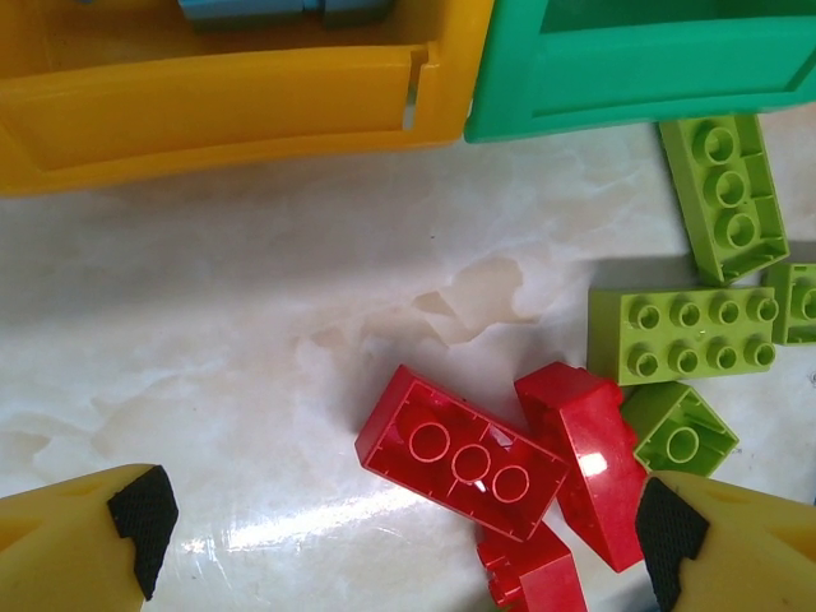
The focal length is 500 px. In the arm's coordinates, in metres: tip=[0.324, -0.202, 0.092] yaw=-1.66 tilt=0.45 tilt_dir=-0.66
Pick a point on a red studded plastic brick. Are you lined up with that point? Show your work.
Red studded plastic brick: pixel (462, 451)
Spot straight below the gripper: (345, 393)
Gap right in the image ≈ 0.036 m
Gap up in the image ≈ -0.018 m
Image right, in the arm's axes = (cos(yaw), sin(yaw)) = (cos(-1.66), sin(-1.66)) = (-0.089, -0.996)
Image up, in the arm's axes = (-sin(yaw), cos(yaw)) = (0.996, -0.089)
Move = gap right × image right + gap up × image up = 0.036 × (-0.089, -0.996) + (-0.018) × (0.996, -0.089) = (-0.021, -0.034) m
Goal = tip + move = (0.324, -0.202) + (-0.021, -0.034) = (0.303, -0.236) m
Distance to move = √((-0.021)² + (-0.034)²) = 0.040 m
Lined up (within 0.02 m)? 0.040 ≥ 0.02, so no
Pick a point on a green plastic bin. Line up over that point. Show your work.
Green plastic bin: pixel (638, 77)
Spot straight below the gripper: (345, 393)
Gap right in the image ≈ 0.074 m
Gap up in the image ≈ 0.095 m
Image right, in the arm's axes = (cos(yaw), sin(yaw)) = (cos(-1.66), sin(-1.66)) = (-0.089, -0.996)
Image up, in the arm's axes = (-sin(yaw), cos(yaw)) = (0.996, -0.089)
Move = gap right × image right + gap up × image up = 0.074 × (-0.089, -0.996) + 0.095 × (0.996, -0.089) = (0.088, -0.082) m
Goal = tip + move = (0.324, -0.202) + (0.088, -0.082) = (0.412, -0.284) m
Distance to move = √(0.088² + (-0.082)²) = 0.120 m
Lined up already (within 0.02 m)? 0.120 ≥ 0.02, so no
